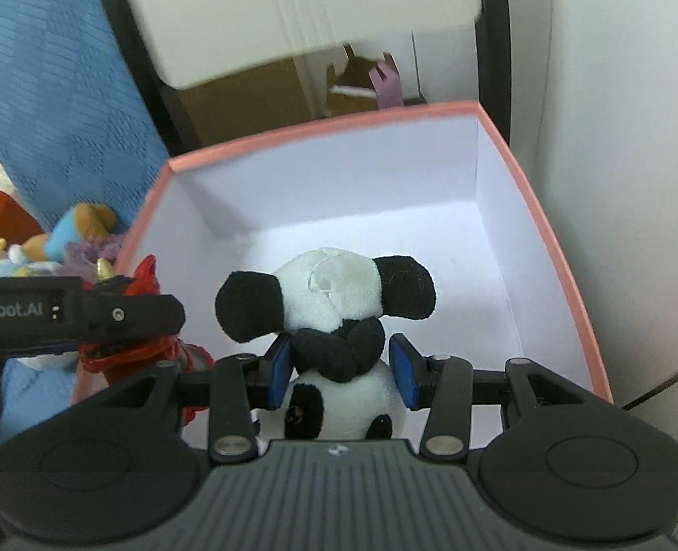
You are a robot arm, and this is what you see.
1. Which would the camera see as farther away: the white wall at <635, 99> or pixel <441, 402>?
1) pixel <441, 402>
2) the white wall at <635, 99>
2
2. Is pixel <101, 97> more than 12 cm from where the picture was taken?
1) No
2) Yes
2
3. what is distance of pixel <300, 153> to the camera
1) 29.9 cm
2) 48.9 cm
1
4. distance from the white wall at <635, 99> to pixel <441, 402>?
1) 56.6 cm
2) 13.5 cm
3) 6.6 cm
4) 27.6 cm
4
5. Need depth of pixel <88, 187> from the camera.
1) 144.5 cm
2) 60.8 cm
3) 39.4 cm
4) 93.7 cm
3
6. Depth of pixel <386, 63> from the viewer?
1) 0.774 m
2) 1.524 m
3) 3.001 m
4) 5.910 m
1
